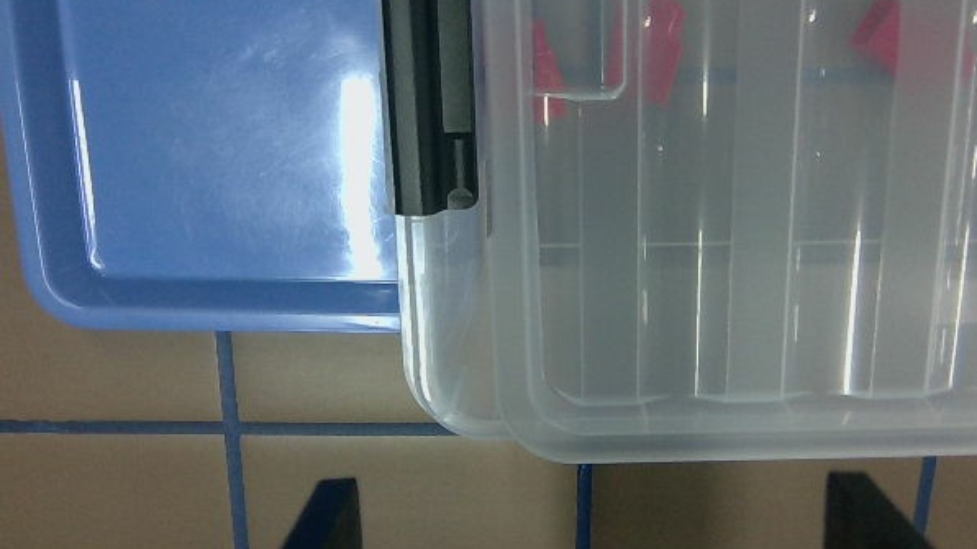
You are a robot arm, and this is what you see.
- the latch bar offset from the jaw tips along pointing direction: 0.129 m
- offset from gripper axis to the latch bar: left: 0.052 m and up: 0.116 m
